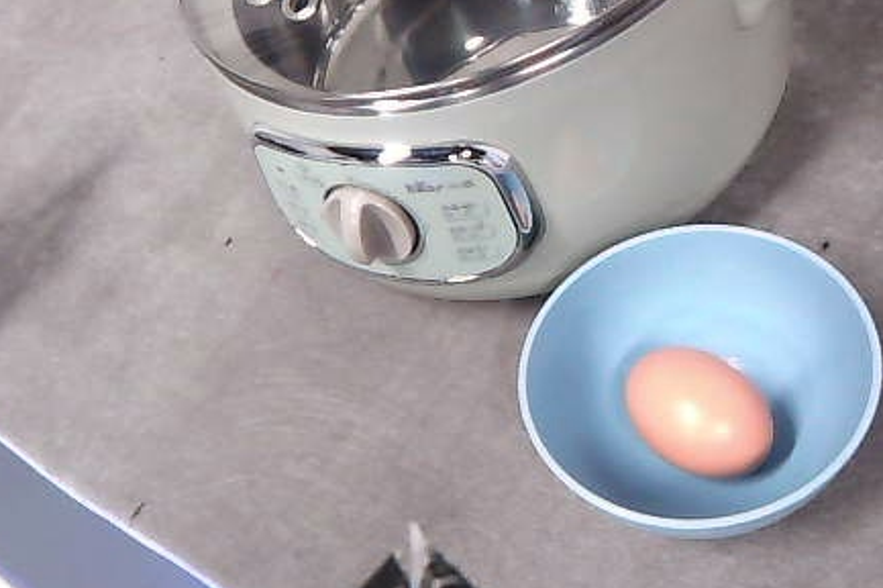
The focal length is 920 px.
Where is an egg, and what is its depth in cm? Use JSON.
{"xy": [698, 409], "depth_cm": 33.1}
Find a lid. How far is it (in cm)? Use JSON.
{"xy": [331, 11], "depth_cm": 44.6}
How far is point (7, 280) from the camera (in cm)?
54.5
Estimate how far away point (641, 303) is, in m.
0.367
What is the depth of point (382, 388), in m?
0.426
